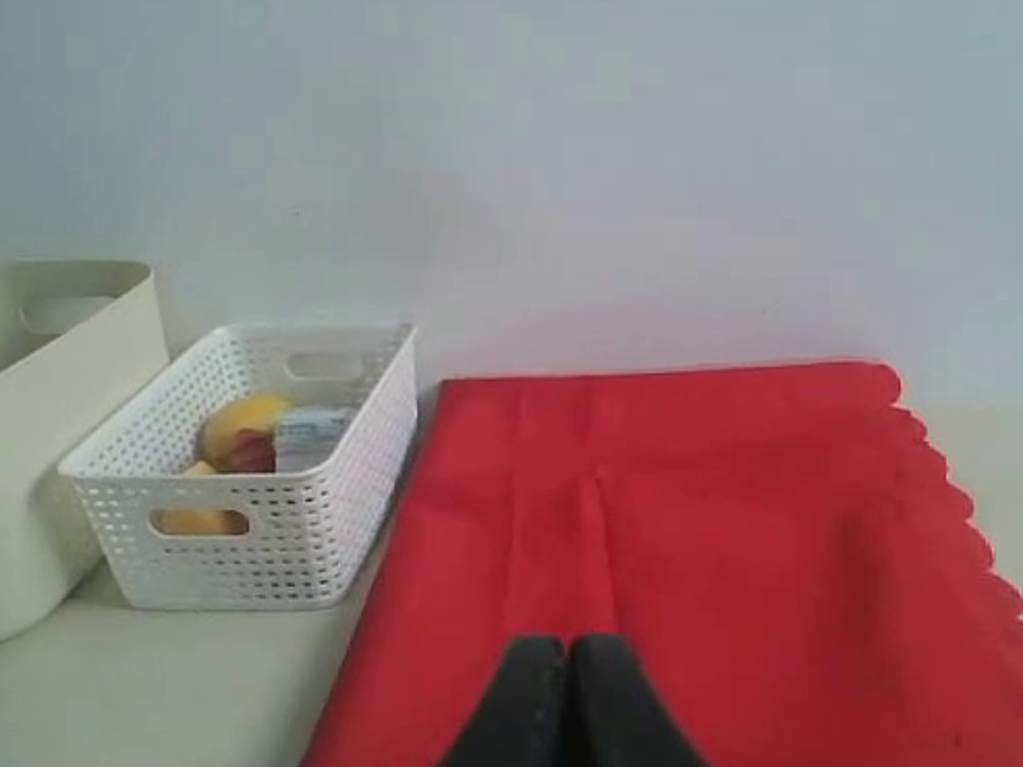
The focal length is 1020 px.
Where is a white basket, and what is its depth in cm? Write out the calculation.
Location: (299, 554)
Edges: (61, 467), (401, 467)
Size in pixels = 401 - 61 = 340 px
True size: about 19.3 cm
Depth = focal length * true size / size in pixels = 1020 * 19.3 / 340 = 57.9 cm
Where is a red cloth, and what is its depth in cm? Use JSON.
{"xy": [760, 523], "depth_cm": 57.0}
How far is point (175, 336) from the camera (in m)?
0.722
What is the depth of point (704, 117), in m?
0.623
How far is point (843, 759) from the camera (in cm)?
41.1
